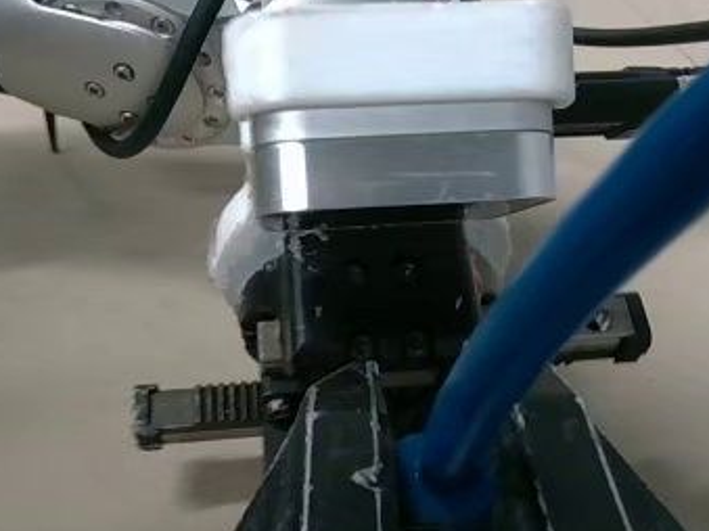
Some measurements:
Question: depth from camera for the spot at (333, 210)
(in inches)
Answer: Looks like 4.8 in.

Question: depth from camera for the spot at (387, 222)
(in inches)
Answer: Looks like 5.4 in.

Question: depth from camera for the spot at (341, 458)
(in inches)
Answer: Looks like 2.8 in.

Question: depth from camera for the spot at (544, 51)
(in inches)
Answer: Looks like 4.5 in.

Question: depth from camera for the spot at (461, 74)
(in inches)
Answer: Looks like 4.4 in.

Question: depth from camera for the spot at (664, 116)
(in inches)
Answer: Looks like 2.0 in.

